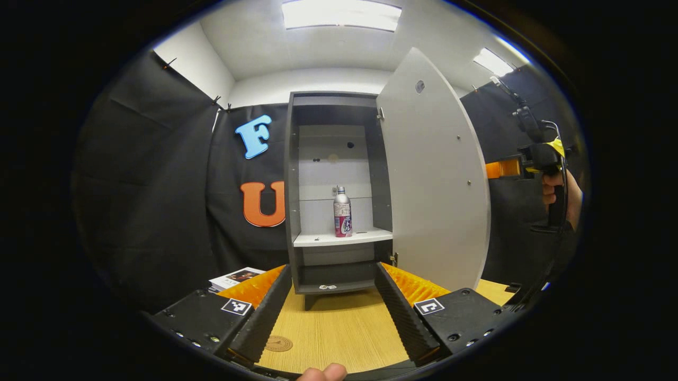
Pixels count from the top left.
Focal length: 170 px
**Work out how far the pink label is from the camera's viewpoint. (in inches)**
22.0in

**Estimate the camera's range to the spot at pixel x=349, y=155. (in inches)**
32.4in

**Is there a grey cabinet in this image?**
Yes

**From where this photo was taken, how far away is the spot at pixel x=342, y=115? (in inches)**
27.1in

